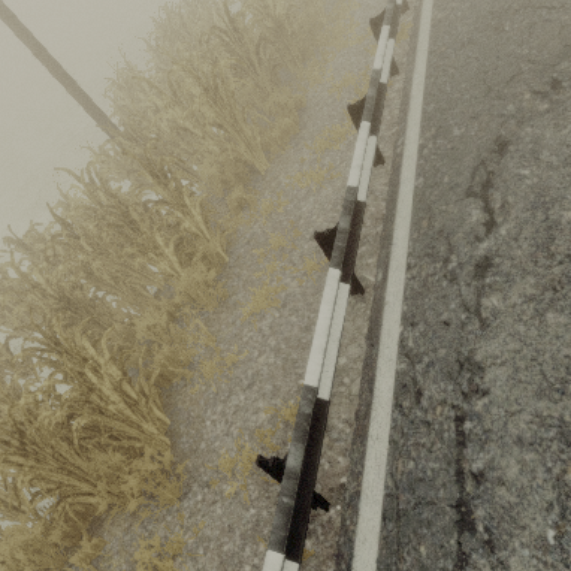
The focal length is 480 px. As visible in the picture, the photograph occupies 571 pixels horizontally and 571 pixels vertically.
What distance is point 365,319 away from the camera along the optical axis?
471 cm

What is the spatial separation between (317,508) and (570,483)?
168cm

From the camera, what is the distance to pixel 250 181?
7392 millimetres

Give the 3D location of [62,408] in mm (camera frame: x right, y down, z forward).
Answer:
(-1908, 1048, 3879)

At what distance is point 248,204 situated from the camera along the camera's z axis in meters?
6.95

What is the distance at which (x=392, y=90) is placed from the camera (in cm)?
705

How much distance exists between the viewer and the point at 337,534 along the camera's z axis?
362 cm

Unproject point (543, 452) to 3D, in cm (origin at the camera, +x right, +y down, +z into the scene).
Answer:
(156, 102, 324)

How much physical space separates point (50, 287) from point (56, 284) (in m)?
0.23

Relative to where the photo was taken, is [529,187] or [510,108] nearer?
[529,187]

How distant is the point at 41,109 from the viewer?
75.9ft

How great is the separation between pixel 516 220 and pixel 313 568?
3265 millimetres

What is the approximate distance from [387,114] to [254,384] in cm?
419

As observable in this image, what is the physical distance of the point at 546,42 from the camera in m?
5.74

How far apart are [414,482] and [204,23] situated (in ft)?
33.9

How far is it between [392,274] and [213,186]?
12.2ft

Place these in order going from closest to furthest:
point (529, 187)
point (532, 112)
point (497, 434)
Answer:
point (497, 434) → point (529, 187) → point (532, 112)

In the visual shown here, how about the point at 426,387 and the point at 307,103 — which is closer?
the point at 426,387

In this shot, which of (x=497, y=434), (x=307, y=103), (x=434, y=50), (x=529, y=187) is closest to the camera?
(x=497, y=434)

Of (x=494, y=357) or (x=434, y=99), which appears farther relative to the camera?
(x=434, y=99)

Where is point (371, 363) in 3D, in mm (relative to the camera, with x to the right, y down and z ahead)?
(710, 669, 4288)

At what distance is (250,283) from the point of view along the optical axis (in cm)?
590

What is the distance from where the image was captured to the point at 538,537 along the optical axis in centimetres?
299
